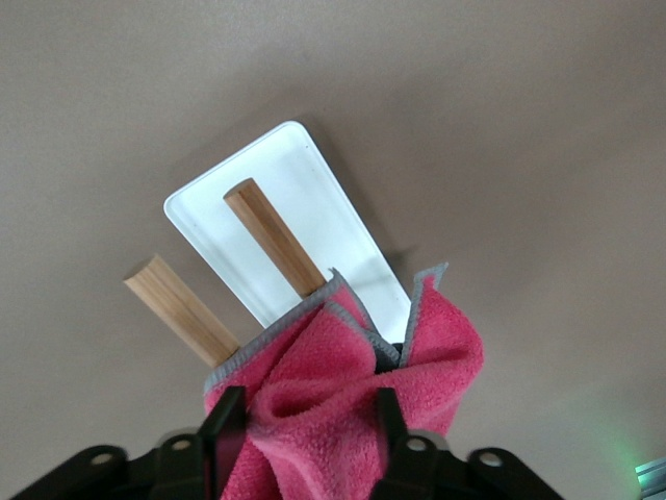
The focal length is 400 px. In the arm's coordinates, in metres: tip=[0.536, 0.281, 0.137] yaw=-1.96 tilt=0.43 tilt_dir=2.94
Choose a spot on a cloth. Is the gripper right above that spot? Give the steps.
Cloth: pixel (344, 397)
Going straight down, the gripper lands at: (310, 407)
Gap right in the image ~ 0.014 m
Gap up in the image ~ 0.008 m
Image right, in the arm's axes = (cos(yaw), sin(yaw)) = (cos(-1.96), sin(-1.96)) = (-0.379, -0.925)
Image up, in the arm's axes = (-sin(yaw), cos(yaw)) = (0.925, -0.379)
Move = gap right * image right + gap up * image up = 0.014 * (-0.379, -0.925) + 0.008 * (0.925, -0.379) = (0.002, -0.016) m
Target = tip + move = (0.536, 0.281) + (0.002, -0.016) = (0.538, 0.265) m
Length of the move = sqrt(0.002**2 + (-0.016)**2) = 0.016 m
Lined up (within 0.02 m)? 0.016 < 0.02, so yes
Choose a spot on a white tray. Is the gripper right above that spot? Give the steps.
White tray: pixel (301, 198)
Going straight down, the gripper lands at: (310, 407)
Gap right in the image ~ 0.000 m
Gap up in the image ~ 0.037 m
Image right, in the arm's axes = (cos(yaw), sin(yaw)) = (cos(-1.96), sin(-1.96)) = (-0.379, -0.925)
Image up, in the arm's axes = (-sin(yaw), cos(yaw)) = (0.925, -0.379)
Move = gap right * image right + gap up * image up = 0.000 * (-0.379, -0.925) + 0.037 * (0.925, -0.379) = (0.034, -0.014) m
Target = tip + move = (0.536, 0.281) + (0.034, -0.014) = (0.570, 0.267) m
Length of the move = sqrt(0.034**2 + (-0.014)**2) = 0.037 m
Lined up (within 0.02 m)? 0.037 >= 0.02, so no
